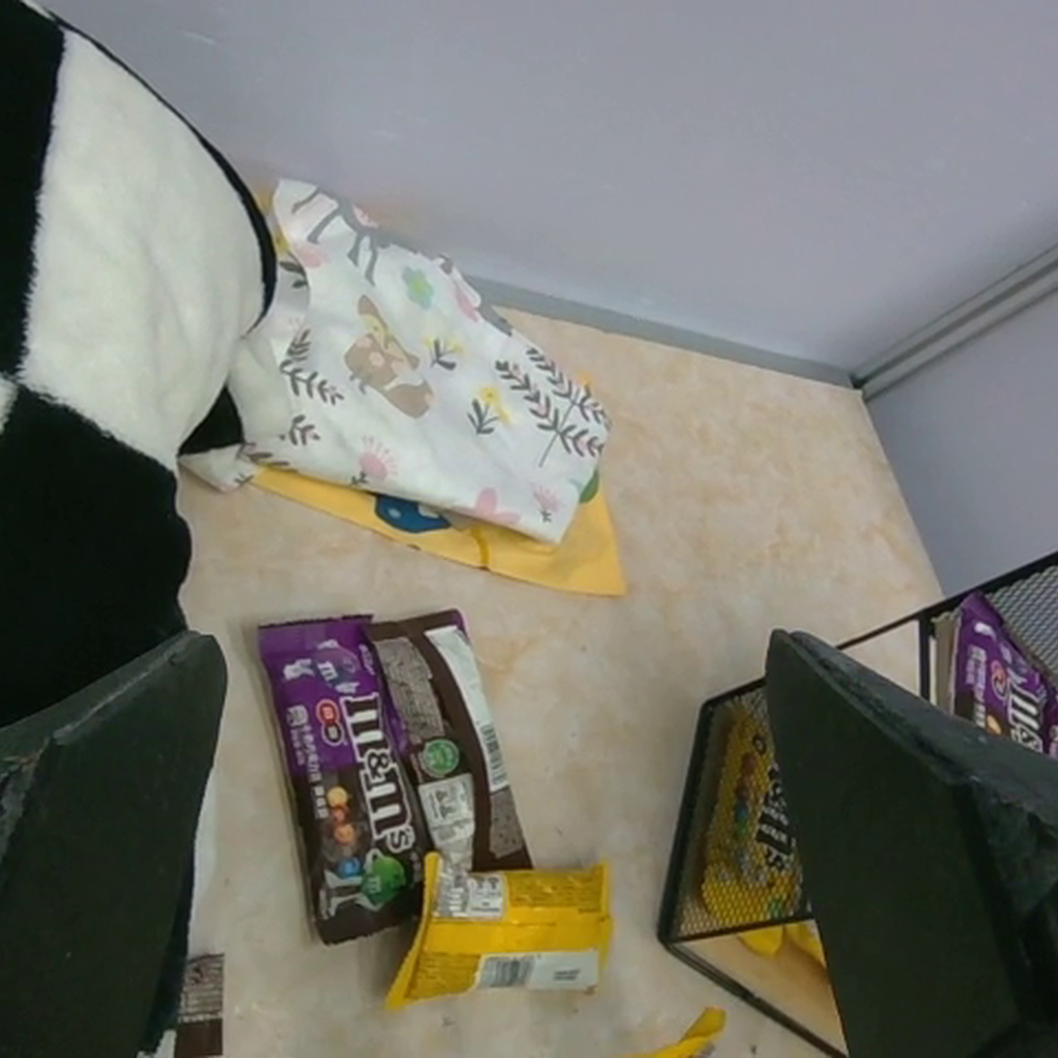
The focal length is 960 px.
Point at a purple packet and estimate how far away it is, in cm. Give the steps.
Pixel: (336, 717)
Endpoints: (317, 620), (379, 932)
Apparent span = √((379 - 317)² + (932 - 620)²) = 318 px
Physical span ≈ 13.9 cm
Distance from the camera = focal length × physical span / apparent span = 960 × 13.9 / 318 = 42.0 cm
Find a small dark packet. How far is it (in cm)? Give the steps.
Pixel: (426, 660)
Endpoints: (406, 759), (494, 732)
Apparent span = √((494 - 406)² + (759 - 732)²) = 92 px
Physical span ≈ 4.5 cm
Distance from the camera = focal length × physical span / apparent span = 960 × 4.5 / 92 = 47.0 cm
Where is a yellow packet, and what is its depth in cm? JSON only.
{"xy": [519, 924], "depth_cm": 42.7}
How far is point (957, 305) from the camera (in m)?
0.907
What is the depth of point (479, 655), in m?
0.515
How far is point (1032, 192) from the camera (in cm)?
76.2
